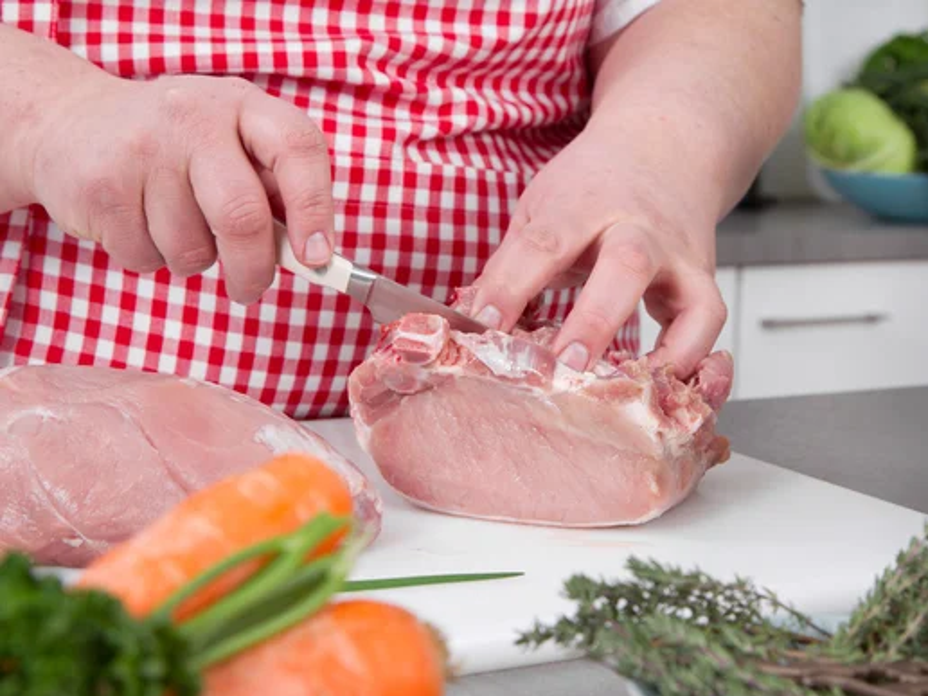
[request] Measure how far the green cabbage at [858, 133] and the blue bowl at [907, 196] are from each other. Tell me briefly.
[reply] Close to 0.13 metres.
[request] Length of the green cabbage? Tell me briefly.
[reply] Roughly 0.17 metres.
